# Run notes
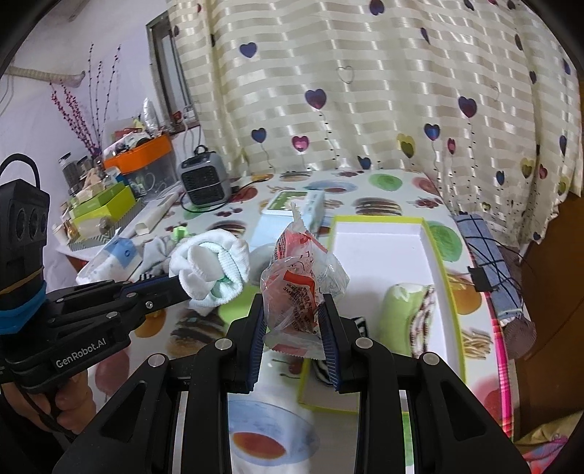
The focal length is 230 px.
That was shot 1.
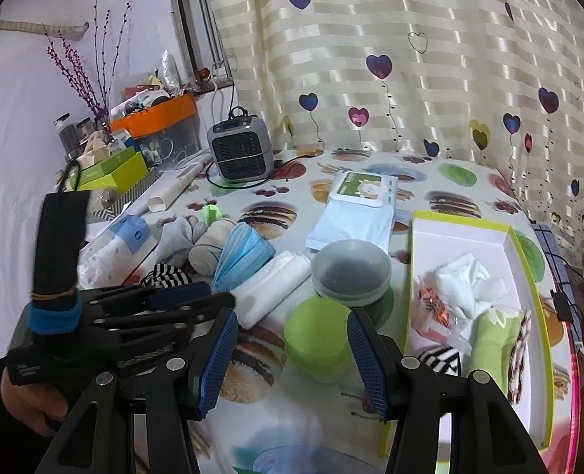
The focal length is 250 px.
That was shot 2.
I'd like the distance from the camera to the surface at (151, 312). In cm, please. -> 18.8 centimetres
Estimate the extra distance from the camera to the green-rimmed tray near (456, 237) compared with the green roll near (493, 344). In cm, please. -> 14.1 centimetres
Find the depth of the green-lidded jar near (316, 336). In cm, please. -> 16.4 centimetres
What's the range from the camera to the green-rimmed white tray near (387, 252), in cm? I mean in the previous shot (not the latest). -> 31.3 centimetres
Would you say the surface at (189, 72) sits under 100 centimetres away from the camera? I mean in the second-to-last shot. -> yes
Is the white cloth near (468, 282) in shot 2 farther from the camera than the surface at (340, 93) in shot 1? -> no
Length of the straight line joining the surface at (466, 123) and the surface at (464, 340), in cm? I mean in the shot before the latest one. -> 60.7 centimetres
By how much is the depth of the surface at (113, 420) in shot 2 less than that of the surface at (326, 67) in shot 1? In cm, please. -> 40.4 centimetres
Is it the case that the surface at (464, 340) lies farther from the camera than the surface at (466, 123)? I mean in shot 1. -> no
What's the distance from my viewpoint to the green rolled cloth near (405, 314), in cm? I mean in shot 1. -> 19.8 centimetres
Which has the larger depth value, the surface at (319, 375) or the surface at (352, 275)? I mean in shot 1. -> the surface at (352, 275)
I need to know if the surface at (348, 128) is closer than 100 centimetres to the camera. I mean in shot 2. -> yes
